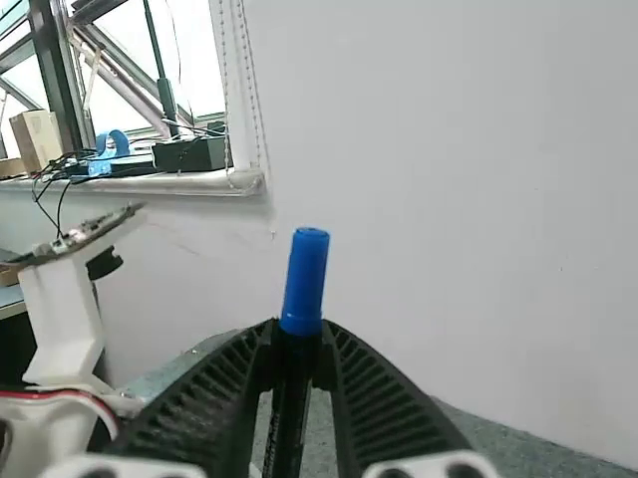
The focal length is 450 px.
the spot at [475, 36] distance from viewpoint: 41 centimeters
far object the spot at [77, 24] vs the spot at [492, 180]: the spot at [77, 24]
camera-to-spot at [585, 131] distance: 37 centimeters
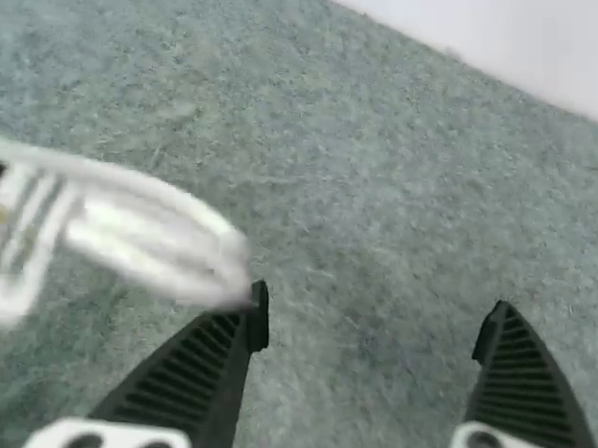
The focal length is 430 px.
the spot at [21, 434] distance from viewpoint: 19 centimeters
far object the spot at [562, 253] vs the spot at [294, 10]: the spot at [294, 10]
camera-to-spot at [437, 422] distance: 22 centimeters
